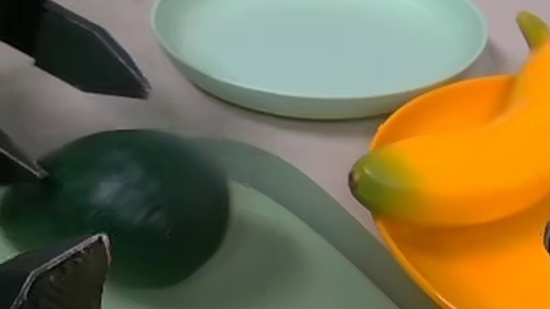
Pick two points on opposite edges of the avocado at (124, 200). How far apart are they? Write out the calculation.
True size ≈ 6.3 cm
Endpoints: (47, 175), (225, 234)
Apparent size = √((225 - 47)² + (234 - 175)²) = 188 px
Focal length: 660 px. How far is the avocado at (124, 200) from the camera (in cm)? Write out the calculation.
Depth = focal length × true size / apparent size = 660 × 6.3 / 188 = 22.1 cm
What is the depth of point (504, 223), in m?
0.263
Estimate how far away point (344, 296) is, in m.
0.237
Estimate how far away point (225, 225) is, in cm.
23.6
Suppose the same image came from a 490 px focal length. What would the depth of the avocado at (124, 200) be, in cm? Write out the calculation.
Depth = focal length × true size / apparent size = 490 × 6.3 / 188 = 16.4 cm
